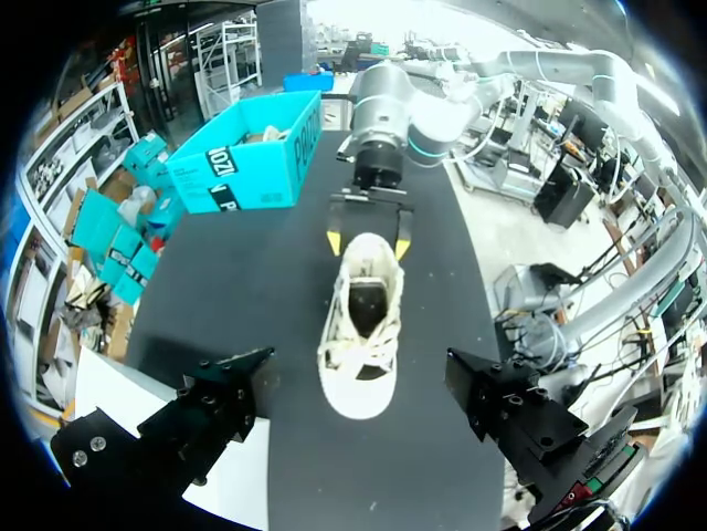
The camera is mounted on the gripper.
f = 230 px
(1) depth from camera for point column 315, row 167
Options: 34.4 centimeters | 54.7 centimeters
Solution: 54.7 centimeters
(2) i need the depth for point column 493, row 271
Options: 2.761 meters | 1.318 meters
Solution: 1.318 meters
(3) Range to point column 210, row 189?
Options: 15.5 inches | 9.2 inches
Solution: 15.5 inches
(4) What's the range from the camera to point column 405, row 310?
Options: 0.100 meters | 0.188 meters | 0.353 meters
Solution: 0.353 meters
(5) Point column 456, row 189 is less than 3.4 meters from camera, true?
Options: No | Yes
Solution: Yes
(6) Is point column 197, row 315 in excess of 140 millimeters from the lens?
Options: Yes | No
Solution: Yes
